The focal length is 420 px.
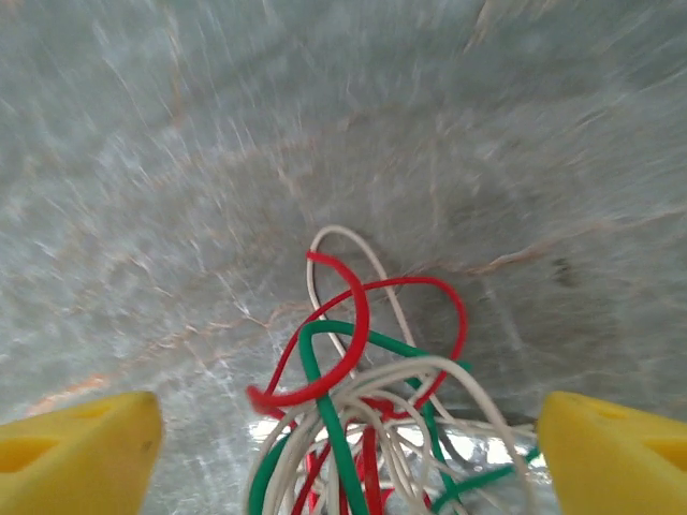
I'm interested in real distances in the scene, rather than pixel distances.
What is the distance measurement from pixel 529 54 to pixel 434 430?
0.375 ft

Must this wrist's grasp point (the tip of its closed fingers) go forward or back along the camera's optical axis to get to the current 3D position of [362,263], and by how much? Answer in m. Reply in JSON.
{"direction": "forward", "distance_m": 0.041}

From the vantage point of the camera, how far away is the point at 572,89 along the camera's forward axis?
0.113 meters

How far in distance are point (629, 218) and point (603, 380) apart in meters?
0.045

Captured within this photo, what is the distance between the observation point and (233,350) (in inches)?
5.99

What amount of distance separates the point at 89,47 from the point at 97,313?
10.6 cm

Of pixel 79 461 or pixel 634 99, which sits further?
pixel 634 99

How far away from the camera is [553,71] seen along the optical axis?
114 mm

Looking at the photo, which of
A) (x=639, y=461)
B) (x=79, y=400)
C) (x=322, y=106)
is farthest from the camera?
(x=79, y=400)

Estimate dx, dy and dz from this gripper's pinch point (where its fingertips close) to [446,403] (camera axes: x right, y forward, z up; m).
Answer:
(0.030, 0.036, -0.011)

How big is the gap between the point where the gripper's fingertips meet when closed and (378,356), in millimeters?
43

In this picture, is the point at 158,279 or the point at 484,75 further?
the point at 158,279

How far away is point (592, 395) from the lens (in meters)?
0.117

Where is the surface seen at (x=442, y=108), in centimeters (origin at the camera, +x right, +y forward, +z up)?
(2.8, 12.4, 4.3)

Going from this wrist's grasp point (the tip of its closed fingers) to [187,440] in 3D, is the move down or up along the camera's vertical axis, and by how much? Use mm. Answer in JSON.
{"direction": "down", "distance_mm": 37}

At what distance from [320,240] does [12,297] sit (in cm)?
15.1

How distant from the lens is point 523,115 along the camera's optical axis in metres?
0.117

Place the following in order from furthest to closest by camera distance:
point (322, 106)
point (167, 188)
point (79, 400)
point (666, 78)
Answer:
1. point (79, 400)
2. point (167, 188)
3. point (322, 106)
4. point (666, 78)

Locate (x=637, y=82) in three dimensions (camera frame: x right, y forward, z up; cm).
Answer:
(7.5, 10.8, 4.5)

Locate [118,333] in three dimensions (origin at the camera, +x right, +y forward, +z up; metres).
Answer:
(-0.093, 0.169, -0.032)

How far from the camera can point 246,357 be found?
0.151 meters

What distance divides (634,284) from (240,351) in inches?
4.93

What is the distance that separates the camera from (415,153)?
127mm

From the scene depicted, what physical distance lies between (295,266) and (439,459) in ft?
0.252

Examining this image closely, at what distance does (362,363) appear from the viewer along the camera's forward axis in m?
0.137

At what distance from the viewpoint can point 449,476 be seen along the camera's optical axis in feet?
0.428

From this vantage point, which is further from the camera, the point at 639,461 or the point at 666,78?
the point at 666,78
